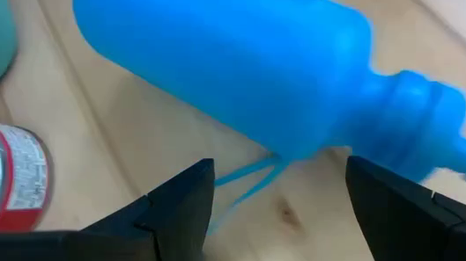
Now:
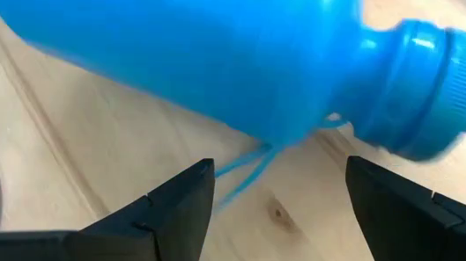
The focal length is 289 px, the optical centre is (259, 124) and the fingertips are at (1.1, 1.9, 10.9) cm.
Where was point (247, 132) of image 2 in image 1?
[262, 143]
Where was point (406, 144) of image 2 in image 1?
[396, 168]
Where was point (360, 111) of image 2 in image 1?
[361, 137]
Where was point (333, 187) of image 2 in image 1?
[337, 194]
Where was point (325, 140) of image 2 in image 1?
[331, 155]
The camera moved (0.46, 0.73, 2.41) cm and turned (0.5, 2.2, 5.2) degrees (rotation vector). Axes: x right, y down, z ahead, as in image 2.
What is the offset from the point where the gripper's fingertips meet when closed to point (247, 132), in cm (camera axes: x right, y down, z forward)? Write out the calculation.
Match in image 1: (262, 143)
Lens distortion: small
Corrected for the turn = (262, 143) rotated by (-0.5, -2.2, -5.2) degrees = (253, 146)
Parallax in y = 146 - 132 = 14 px
Pixels from centre = 146 - 124 = 22 px
Depth = (focal length * move down - pixels from centre * move ahead) / parallax = (289 * 0.73 - 22 * 2.41) / 14 = (210.97 - 53.02) / 14 = 157.95 / 14 = 11.3 cm
Right of the camera = (x - centre x) * depth / focal length = (247 - 259) * 11.3 / 289 = -0.5 cm
Down from the camera = (y - centre y) * depth / focal length = (132 - 124) * 11.3 / 289 = 0.3 cm
From the fingertips = (right, down, depth) - fingertips = (-0.5, 0.3, 11.3) - (1.1, 1.9, 10.9) = (-1.6, -1.6, 0.4) cm
Between the fingers? maybe
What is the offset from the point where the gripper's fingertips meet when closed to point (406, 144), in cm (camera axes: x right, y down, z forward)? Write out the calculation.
Match in image 1: (396, 168)
Lens distortion: small
Corrected for the turn = (396, 168) rotated by (-0.5, -2.2, -5.2) degrees = (386, 158)
Parallax in x = 386 - 406 = -20 px
Pixels from centre = 386 - 259 = 127 px
Depth = (focal length * move right - pixels from centre * move ahead) / parallax = (289 * 0.46 - 127 * 2.41) / (-20) = (132.94 - 306.07) / (-20) = -173.13 / (-20) = 8.7 cm
Right of the camera = (x - centre x) * depth / focal length = (406 - 259) * 8.7 / 289 = 4.4 cm
Down from the camera = (y - centre y) * depth / focal length = (144 - 124) * 8.7 / 289 = 0.6 cm
From the fingertips = (right, down, depth) - fingertips = (4.4, 0.6, 8.7) - (1.1, 1.9, 10.9) = (3.3, -1.3, -2.2) cm
Between the fingers? no
